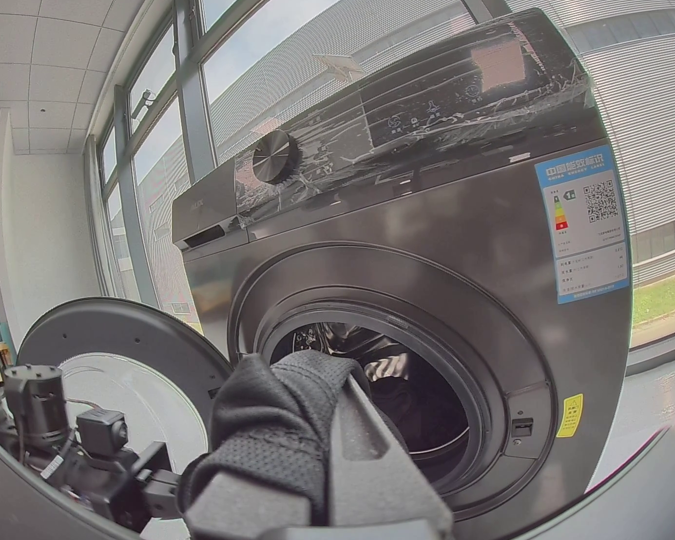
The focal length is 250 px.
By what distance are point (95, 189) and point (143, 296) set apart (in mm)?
1986

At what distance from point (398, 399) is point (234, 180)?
1.460 ft

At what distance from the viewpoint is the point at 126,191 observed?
1990 mm

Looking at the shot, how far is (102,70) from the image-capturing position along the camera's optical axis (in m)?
1.454

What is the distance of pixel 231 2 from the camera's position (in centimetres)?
96.3

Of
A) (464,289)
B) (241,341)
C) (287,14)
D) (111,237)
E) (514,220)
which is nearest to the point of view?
(514,220)

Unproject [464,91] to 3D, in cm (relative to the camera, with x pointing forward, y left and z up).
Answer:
(15.8, -10.4, 13.4)

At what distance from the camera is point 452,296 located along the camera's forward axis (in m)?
0.216

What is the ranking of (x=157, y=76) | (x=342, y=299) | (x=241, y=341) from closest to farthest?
(x=342, y=299) < (x=241, y=341) < (x=157, y=76)

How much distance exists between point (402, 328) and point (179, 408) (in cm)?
35.9

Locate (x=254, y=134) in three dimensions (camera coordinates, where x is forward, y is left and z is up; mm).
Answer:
(1113, 413, 678)

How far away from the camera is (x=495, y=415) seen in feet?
0.742

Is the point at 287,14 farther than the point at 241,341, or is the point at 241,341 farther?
the point at 287,14

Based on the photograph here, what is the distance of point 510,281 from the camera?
0.620 ft

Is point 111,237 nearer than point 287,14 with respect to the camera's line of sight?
No

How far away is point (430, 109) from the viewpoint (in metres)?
0.174

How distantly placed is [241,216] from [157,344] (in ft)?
0.797

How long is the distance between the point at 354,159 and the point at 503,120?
5.02 inches

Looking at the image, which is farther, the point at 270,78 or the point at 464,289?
the point at 270,78

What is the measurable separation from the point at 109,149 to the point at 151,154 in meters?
1.515

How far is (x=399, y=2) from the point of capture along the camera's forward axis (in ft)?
2.007

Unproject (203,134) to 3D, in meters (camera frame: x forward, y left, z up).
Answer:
(1.228, 0.789, 0.786)

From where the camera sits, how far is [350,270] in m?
0.258
